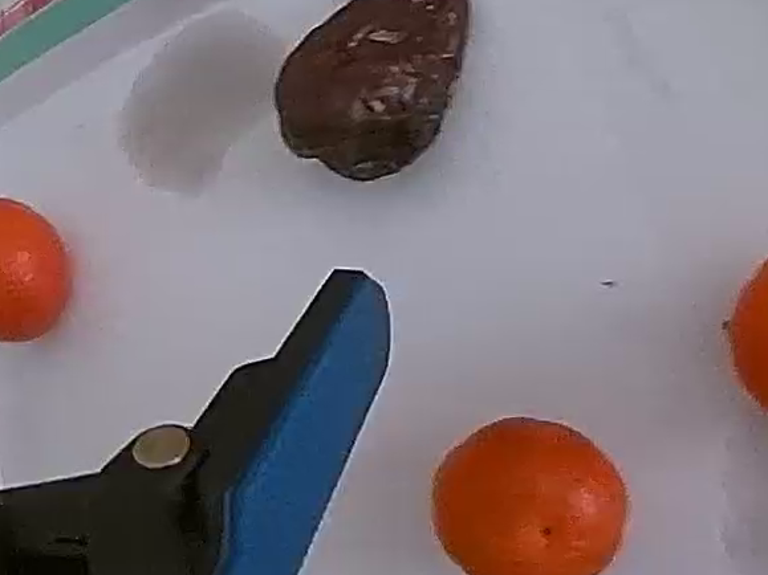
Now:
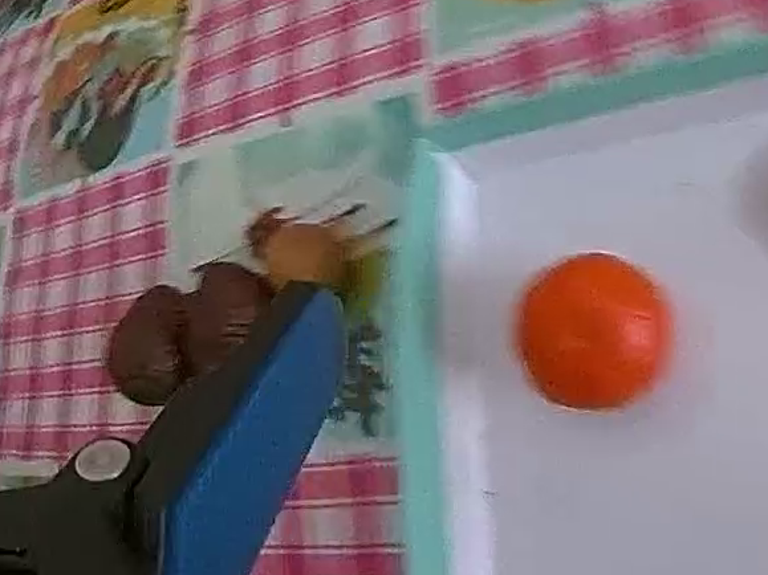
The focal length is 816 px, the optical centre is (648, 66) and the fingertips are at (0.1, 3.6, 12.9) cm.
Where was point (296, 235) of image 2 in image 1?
out of view
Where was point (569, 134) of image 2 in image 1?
[1, 95]
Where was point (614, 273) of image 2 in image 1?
[4, 214]
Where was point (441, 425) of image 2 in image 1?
out of view
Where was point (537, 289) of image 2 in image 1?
out of view
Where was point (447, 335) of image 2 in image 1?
out of view
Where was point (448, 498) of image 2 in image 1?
out of view
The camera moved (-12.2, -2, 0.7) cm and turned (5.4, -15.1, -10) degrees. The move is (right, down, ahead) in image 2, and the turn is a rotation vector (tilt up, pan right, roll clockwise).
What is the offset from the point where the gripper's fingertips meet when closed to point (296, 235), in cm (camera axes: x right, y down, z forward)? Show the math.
Same point in image 1: out of view, so can't triangulate
Depth ≈ 23.6 cm
Right of the camera ≈ -11.1 cm
Down from the camera ≈ 5.3 cm
From the fingertips = (right, down, depth) − fingertips = (-11.1, 5.3, 23.6) − (0.1, 3.6, 12.9) = (-11.2, 1.7, 10.7) cm
Between the fingers? no
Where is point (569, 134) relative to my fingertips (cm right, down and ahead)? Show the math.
Same point in image 1: (1, 95)
Lens distortion: too large to triangulate
Depth ≈ 23.6 cm
Right of the camera = (x − centre x) × depth / focal length = (569 − 648) × 23.6 / 816 = -2.3 cm
Down from the camera = (y − centre y) × depth / focal length = (134 − 66) × 23.6 / 816 = 2.0 cm
From the fingertips = (right, down, depth) − fingertips = (-2.3, 2.0, 23.6) − (0.1, 3.6, 12.9) = (-2.4, -1.6, 10.7) cm
Between the fingers? no
